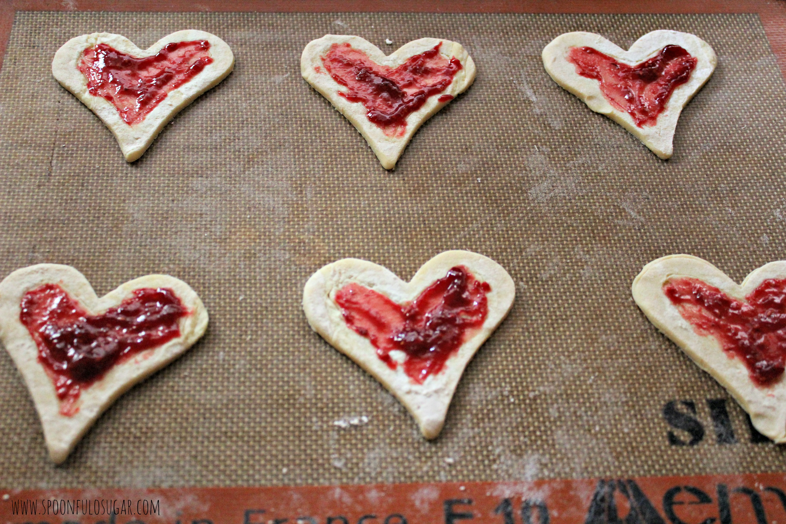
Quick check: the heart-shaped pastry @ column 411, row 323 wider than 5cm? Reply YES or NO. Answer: YES
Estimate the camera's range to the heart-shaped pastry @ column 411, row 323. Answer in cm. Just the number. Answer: 38.6
